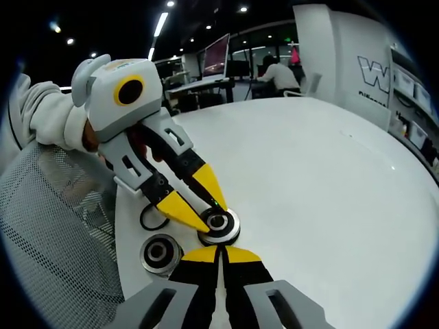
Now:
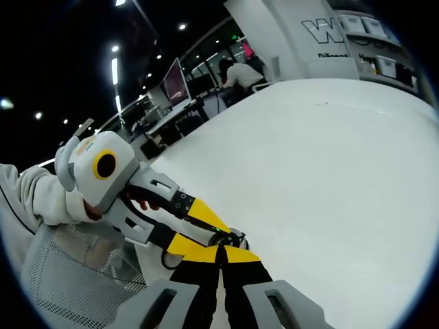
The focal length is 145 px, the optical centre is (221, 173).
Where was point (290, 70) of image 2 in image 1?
[327, 93]
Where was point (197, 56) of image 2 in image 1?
[245, 42]
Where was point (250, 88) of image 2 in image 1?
[282, 91]
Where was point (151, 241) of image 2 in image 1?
[142, 190]
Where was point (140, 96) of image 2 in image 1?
[174, 56]
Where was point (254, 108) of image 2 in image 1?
[282, 109]
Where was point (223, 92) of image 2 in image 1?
[255, 84]
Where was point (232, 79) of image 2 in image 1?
[270, 75]
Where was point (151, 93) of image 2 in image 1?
[185, 57]
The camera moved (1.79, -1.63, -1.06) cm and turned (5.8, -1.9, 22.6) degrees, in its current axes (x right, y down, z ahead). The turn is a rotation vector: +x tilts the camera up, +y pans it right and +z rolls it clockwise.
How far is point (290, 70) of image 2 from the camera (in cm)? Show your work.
In image 1: (327, 93)
Lens distortion: too large to triangulate
Depth ≈ 152.4 cm
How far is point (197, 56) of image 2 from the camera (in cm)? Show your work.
In image 1: (245, 42)
Lens distortion: too large to triangulate
Depth ≈ 318.4 cm
